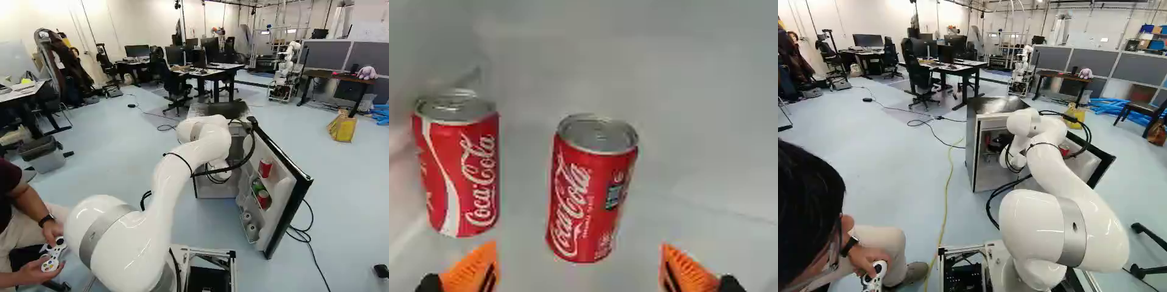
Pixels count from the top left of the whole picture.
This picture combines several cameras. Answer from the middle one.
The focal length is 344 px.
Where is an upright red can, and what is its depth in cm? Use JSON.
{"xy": [592, 187], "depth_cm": 23.3}
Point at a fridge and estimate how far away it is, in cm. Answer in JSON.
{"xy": [726, 52], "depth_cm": 28.4}
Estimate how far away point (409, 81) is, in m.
0.240
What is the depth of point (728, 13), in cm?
26.9
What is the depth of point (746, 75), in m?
0.291
